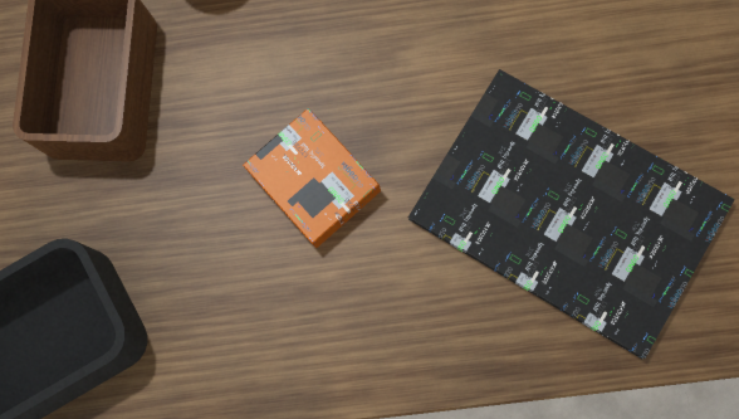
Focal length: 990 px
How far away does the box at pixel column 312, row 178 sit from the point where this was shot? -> 76.8 centimetres
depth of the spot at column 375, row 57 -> 81.2 centimetres
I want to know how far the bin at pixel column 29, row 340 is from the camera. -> 78.4 centimetres
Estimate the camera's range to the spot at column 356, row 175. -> 76.6 centimetres
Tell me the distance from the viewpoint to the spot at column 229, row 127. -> 80.9 centimetres
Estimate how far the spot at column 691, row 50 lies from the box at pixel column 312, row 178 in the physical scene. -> 32.2 centimetres
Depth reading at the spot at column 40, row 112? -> 79.4 centimetres
